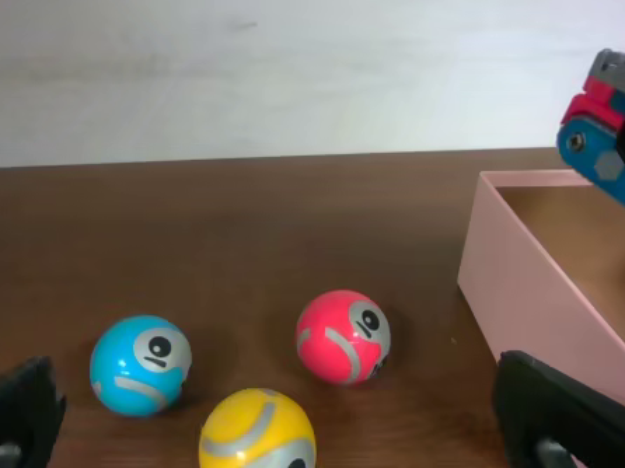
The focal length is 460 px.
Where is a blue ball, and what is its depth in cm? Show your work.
Position in the image: (142, 358)
Edge pixels: (119, 414), (157, 319)
Size in pixels = sqrt((157 - 119)**2 + (414 - 319)**2) = 102 px
True size ~ 5.6 cm
Distance = focal length * true size / size in pixels = 460 * 5.6 / 102 = 25.3 cm
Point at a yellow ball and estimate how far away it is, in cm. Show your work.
Position in the image: (257, 435)
Edge pixels: (202, 428), (311, 428)
Size in pixels = 311 - 202 = 109 px
True size ~ 5.3 cm
Distance = focal length * true size / size in pixels = 460 * 5.3 / 109 = 22.4 cm
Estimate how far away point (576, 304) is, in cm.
21.1
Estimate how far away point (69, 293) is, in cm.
39.0
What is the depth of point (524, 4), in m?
0.532
